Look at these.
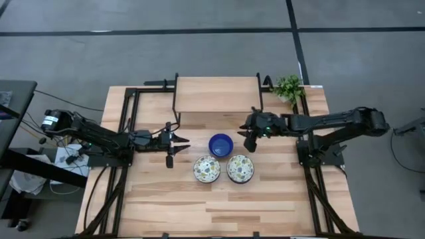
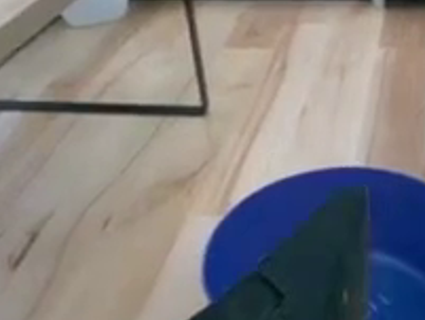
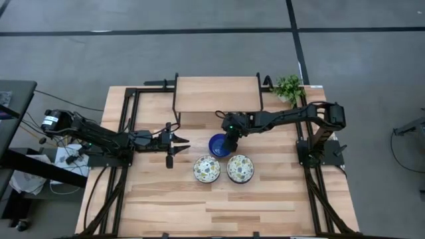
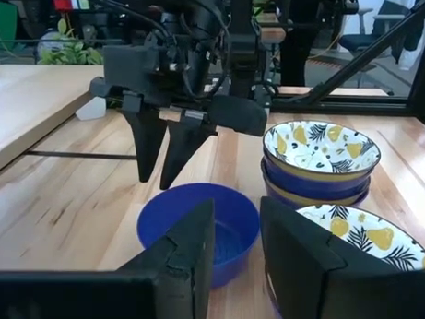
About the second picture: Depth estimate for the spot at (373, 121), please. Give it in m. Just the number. 0.458
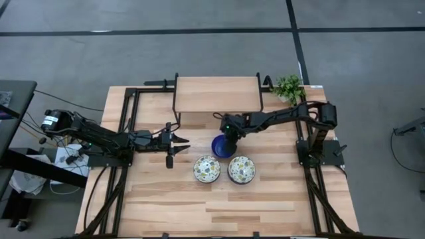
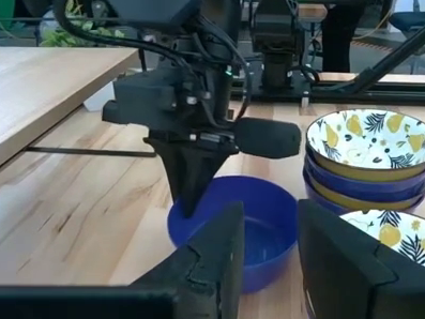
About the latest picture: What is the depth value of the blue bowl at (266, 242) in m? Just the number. 0.315
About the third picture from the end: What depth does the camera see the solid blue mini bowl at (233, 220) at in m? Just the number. 0.322
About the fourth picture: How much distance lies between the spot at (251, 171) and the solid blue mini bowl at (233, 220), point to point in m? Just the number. 0.138
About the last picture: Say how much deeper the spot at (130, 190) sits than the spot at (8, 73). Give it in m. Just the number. 0.075
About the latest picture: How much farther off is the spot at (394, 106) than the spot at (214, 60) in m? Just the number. 0.343
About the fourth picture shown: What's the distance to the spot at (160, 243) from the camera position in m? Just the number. 0.070
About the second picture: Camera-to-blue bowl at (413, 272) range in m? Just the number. 0.319
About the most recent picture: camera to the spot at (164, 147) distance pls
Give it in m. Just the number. 0.285
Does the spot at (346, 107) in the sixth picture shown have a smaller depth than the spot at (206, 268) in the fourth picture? No.
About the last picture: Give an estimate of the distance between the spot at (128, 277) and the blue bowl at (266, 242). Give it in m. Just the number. 0.126
